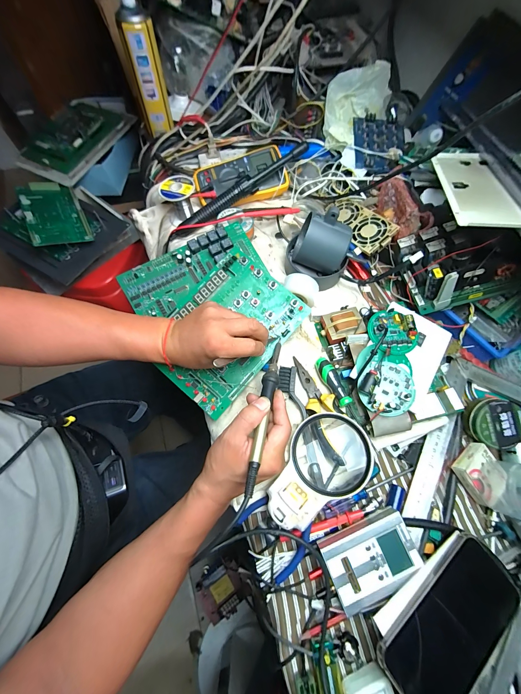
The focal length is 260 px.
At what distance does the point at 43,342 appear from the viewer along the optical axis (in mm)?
293

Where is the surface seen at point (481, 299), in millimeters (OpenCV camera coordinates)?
(324, -69, 384)

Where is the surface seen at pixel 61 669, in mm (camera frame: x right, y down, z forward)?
(-174, 283, 229)

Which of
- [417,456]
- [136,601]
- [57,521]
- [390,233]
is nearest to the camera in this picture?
[136,601]

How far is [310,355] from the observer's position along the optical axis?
1.374ft

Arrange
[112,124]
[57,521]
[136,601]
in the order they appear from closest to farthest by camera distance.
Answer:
1. [136,601]
2. [57,521]
3. [112,124]

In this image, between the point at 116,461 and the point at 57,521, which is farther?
the point at 116,461

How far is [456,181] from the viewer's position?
13.98 inches

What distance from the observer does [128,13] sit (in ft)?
1.52

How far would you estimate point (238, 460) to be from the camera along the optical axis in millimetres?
282

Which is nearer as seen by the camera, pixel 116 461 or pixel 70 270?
pixel 116 461

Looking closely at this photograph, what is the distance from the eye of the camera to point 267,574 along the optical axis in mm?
314

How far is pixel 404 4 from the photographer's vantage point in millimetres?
539

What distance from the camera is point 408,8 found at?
1.779 ft

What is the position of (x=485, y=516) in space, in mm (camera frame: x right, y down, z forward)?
(295, 222, 343)

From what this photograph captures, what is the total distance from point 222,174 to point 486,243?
453 millimetres

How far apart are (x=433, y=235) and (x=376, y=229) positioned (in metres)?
0.09

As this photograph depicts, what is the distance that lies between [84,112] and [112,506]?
1013mm

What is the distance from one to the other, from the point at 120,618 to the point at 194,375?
0.845 ft

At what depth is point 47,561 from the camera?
0.28 meters

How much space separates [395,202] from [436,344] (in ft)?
0.83

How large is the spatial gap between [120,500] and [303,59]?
0.85 m

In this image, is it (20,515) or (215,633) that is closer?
(20,515)
